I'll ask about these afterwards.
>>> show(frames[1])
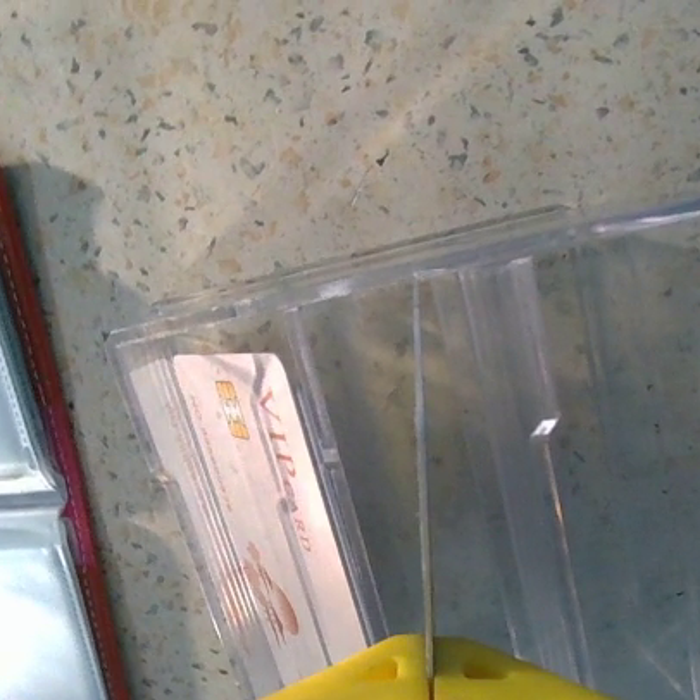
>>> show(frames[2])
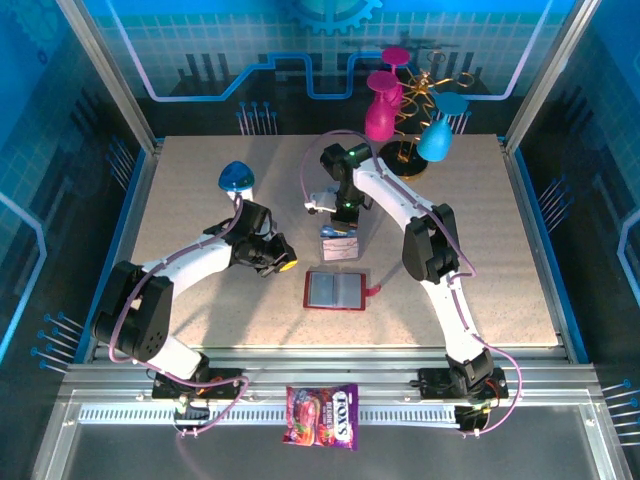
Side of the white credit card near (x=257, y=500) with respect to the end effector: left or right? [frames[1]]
left
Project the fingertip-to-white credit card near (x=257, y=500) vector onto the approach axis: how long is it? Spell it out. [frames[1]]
sixty-one millimetres
